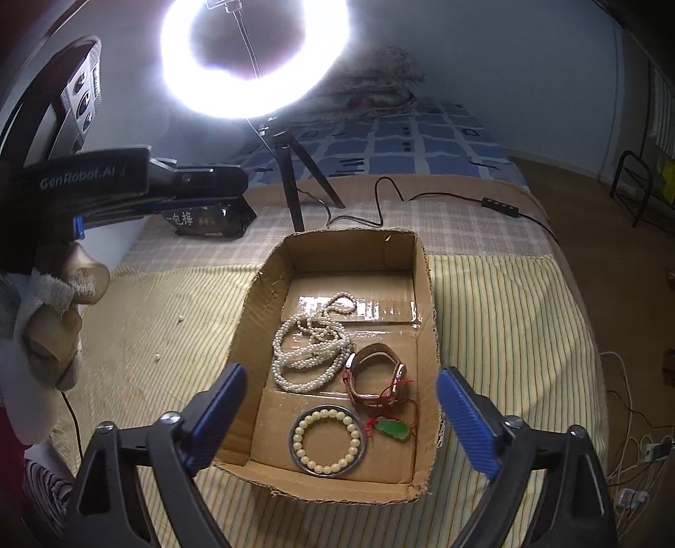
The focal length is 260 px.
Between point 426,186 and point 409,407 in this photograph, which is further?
point 426,186

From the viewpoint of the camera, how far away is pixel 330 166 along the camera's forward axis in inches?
24.04

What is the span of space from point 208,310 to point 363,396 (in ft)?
0.85

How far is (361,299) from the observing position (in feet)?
0.99

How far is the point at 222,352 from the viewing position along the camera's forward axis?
0.972 feet

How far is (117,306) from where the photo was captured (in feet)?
1.31

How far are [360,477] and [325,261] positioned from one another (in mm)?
249

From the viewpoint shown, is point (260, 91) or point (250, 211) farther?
point (250, 211)

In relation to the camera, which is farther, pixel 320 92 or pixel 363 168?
pixel 320 92

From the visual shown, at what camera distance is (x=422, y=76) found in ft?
2.31

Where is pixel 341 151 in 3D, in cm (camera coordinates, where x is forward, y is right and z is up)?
(67.7, 0.5, 41.2)

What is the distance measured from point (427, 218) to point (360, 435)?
0.33m

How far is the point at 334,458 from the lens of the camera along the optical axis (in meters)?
0.20

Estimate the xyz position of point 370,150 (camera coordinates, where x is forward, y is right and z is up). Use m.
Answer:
(0.651, 0.087, 0.404)

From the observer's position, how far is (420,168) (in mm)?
533

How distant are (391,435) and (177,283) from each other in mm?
415

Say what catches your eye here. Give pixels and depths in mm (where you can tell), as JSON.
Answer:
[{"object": "red-strap watch", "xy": [373, 375], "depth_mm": 245}, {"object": "shallow cardboard box", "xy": [426, 304], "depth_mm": 234}, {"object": "bead bracelet", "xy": [327, 441]}, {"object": "pearl necklace", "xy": [310, 352]}, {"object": "tripod", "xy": [291, 177], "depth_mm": 359}]

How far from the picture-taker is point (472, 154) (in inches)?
22.45
